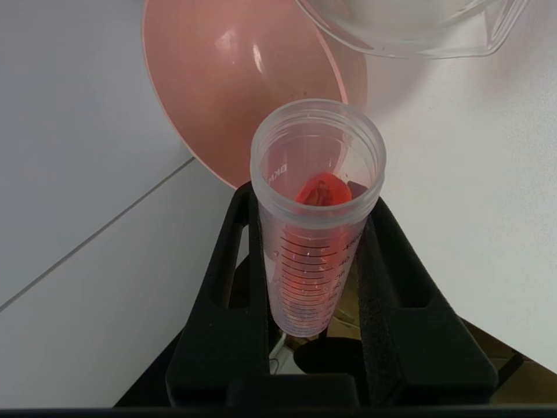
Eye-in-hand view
(1) Tell me the distance from the camera to the point at [541, 29]. (Unit: inches) Round it.
Solution: 7 inches or so.
(2) Distance from the point at [46, 46] to the point at [208, 100] in inches? Round it.
Solution: I get 4 inches.
(3) Is the point at [483, 265] nearer to the camera than the point at [539, 54], or the other way round?
Solution: Should be the point at [539, 54].
(4) What's the depth of the point at [208, 100] in this frame in inches? Round it.
Solution: It's 11 inches away.
(5) Does the point at [46, 46] lie beyond 4 inches of the camera?
Solution: yes
(6) Which is the more faraway one, the point at [44, 322] or the point at [12, 150]?
Solution: That's the point at [44, 322].
(7) In the actual world, the point at [483, 265] is how far from the point at [539, 54] in inches? Round it.
Solution: approx 6 inches
